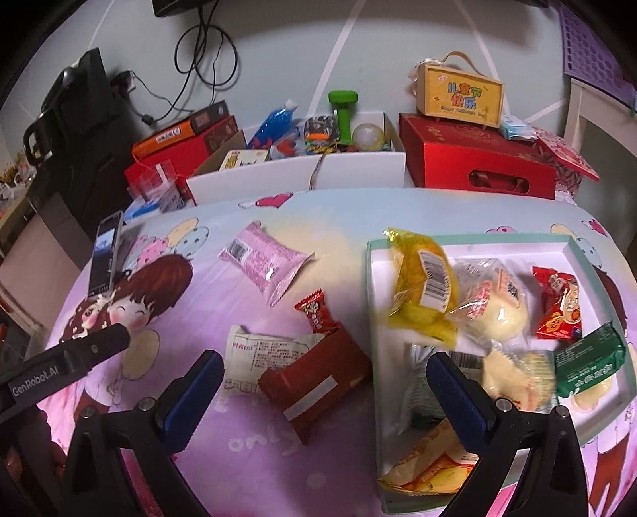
How far is the teal-rimmed tray located at (478, 247) to the pink packet located at (265, 265), in centimetres? Tell me briefly.
Just about 22.4 cm.
How far is the small red candy located at (317, 314) from me, looking through this camera, in centimetres? Tell me briefly.
Somewhere near 20.8 cm.
Find out if the point at (231, 393) is farther than 10 cm from the camera
Yes
Which of these is closer to the viewer: the point at (421, 216) or the yellow carry box located at (462, 96)? Answer in a sentence.
It's the point at (421, 216).
what depth is the pink packet located at (265, 265) at
Use centimetres. Answer in a sentence.
It's about 22.8 cm away.
In this picture, how far from the camera is the yellow packet located at (422, 286), in centimetres? Tell me briefly.
Roughly 16.0 cm from the viewpoint.
Is distance camera to the white printed packet located at (259, 354) smaller than 8.4 cm?
No
depth check: the green dumbbell located at (342, 115) beyond the point at (294, 363)?
Yes
